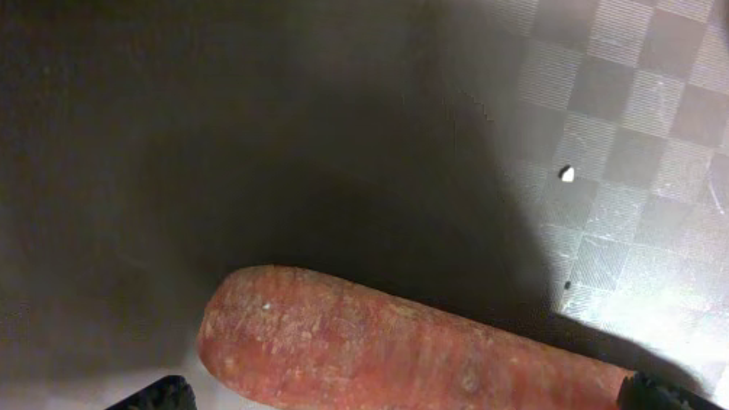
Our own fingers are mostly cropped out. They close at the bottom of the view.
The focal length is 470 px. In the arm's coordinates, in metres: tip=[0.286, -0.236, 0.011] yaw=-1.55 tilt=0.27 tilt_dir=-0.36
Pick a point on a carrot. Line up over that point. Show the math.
Carrot: at (325, 348)
Spot straight below the gripper: (400, 399)
Error right in the image ≈ -0.015 m
Error up in the image ≈ 0.013 m
Image right, in the arm's axes = (cos(yaw), sin(yaw)) = (cos(-1.55), sin(-1.55)) = (0.021, -1.000)
Image up, in the arm's axes = (-sin(yaw), cos(yaw)) = (1.000, 0.021)
Move = error right * image right + error up * image up = -0.015 * (0.021, -1.000) + 0.013 * (1.000, 0.021) = (0.013, 0.015) m
Target = tip + move = (0.286, -0.236) + (0.013, 0.015) = (0.299, -0.221) m
Distance to move = sqrt(0.013^2 + 0.015^2) = 0.01985 m
Already lined up (within 0.02 m)? 0.01985 < 0.02, so yes
